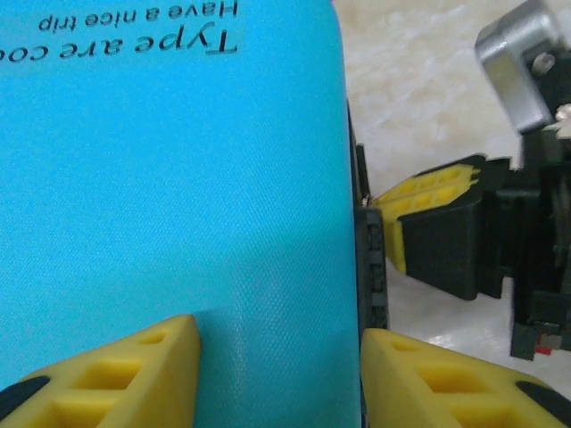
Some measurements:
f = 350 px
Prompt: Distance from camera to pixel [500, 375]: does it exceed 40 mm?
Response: Yes

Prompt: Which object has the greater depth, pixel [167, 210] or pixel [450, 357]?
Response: Pixel [167, 210]

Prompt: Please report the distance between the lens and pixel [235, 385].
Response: About 90 mm

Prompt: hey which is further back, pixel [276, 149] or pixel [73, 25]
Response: Pixel [73, 25]

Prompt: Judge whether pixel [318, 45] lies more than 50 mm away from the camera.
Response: Yes

